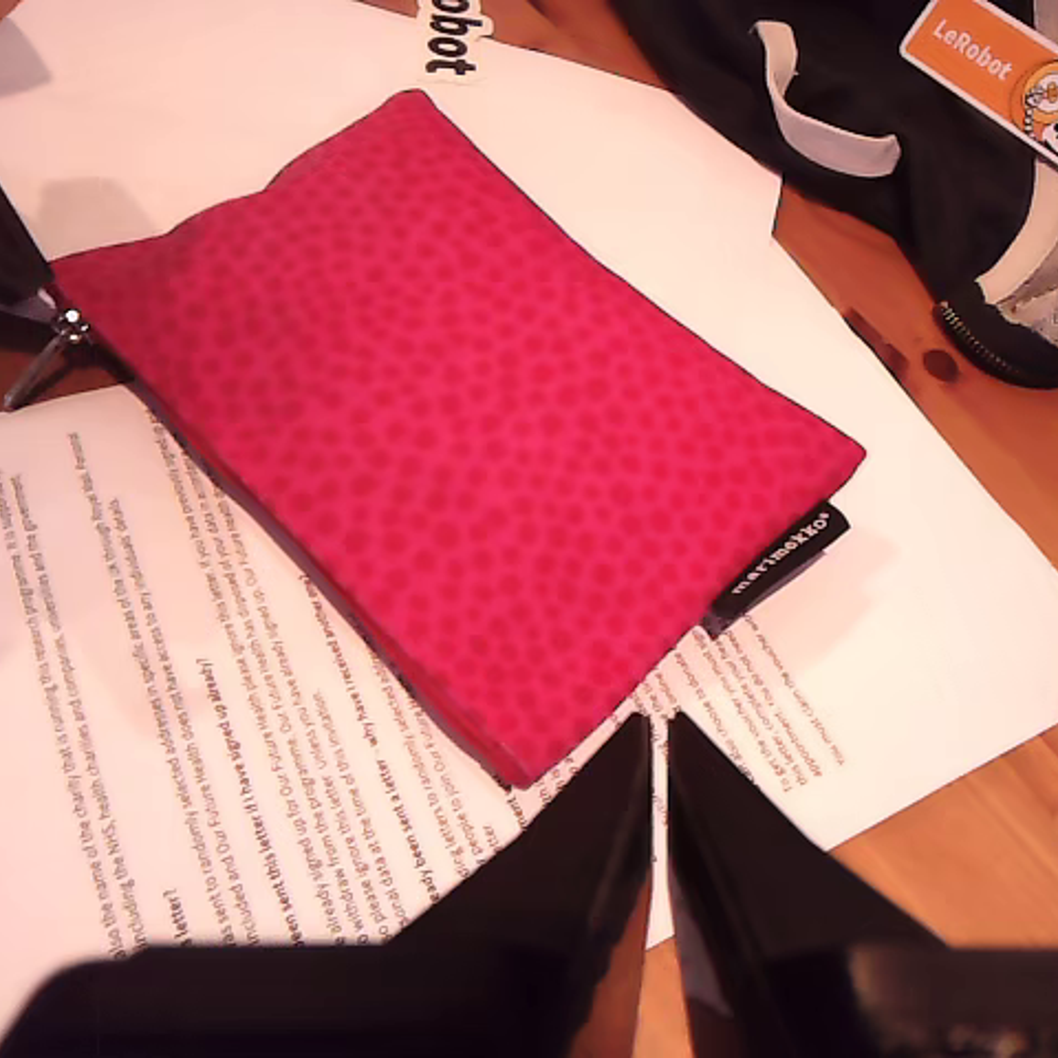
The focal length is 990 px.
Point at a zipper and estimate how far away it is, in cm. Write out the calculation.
Position in the image: (71, 329)
Opposite edges: (4, 395), (82, 317)
Apparent size = √((82 − 4)² + (395 − 317)²) = 110 px
True size ≈ 3.0 cm
Distance = focal length × true size / apparent size = 990 × 3.0 / 110 = 27.0 cm
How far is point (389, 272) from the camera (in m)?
0.281
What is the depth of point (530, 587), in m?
0.256
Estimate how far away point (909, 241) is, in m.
0.389
